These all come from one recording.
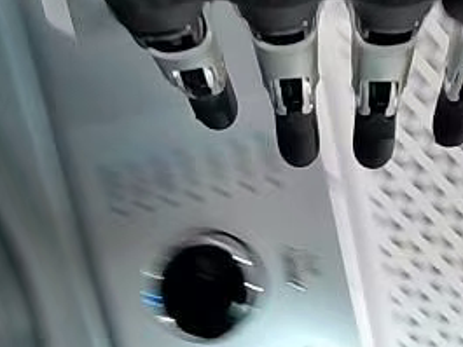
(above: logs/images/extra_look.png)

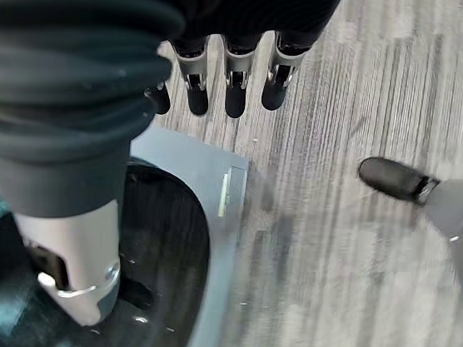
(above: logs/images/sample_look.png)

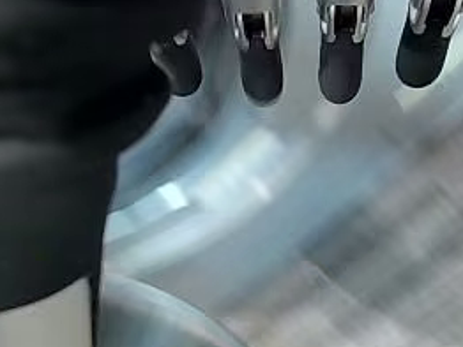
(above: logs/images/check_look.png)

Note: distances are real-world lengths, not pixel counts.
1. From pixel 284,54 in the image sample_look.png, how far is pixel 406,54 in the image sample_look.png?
roughly 0.618 meters
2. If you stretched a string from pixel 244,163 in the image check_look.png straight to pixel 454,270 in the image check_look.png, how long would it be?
roughly 0.321 meters
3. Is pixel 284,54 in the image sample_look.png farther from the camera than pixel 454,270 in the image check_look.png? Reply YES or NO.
NO
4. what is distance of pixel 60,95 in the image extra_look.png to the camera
roughly 0.297 meters
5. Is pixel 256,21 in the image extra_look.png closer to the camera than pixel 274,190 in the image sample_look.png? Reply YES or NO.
YES
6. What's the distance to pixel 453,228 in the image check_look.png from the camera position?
roughly 0.614 meters
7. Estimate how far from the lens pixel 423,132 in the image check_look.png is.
roughly 0.557 meters
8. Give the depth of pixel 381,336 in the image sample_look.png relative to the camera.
roughly 0.581 meters
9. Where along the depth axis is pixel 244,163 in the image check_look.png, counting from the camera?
roughly 0.432 meters
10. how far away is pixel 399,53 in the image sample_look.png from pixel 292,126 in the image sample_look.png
roughly 0.264 meters
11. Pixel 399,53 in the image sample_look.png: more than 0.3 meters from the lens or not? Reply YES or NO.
YES
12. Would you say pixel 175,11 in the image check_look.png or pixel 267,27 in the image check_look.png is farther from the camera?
pixel 267,27 in the image check_look.png
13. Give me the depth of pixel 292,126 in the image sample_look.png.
roughly 0.668 meters
